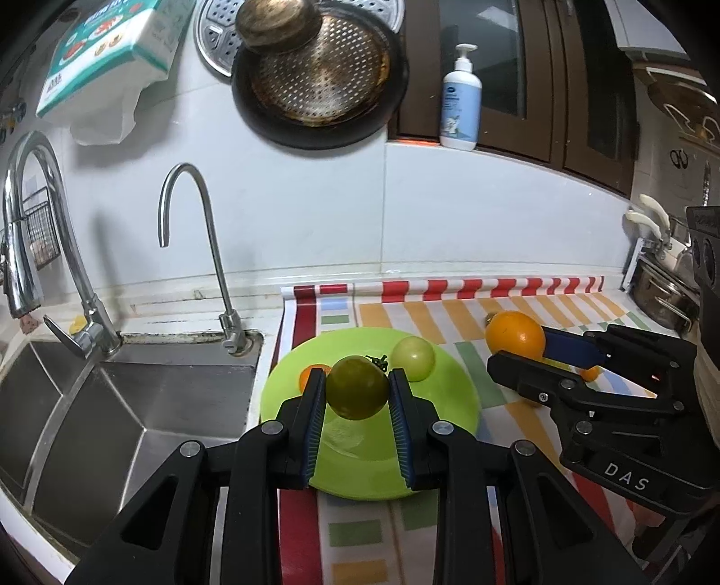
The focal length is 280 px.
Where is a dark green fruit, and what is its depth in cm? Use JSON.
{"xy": [356, 386], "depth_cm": 11.0}
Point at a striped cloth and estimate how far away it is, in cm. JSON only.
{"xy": [333, 541], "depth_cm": 15.5}
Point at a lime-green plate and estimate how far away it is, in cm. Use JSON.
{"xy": [356, 465], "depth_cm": 20.9}
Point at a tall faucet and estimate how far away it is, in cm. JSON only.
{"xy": [236, 342], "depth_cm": 33.5}
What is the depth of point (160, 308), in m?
0.404
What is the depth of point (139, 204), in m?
0.319
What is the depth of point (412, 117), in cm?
36.8
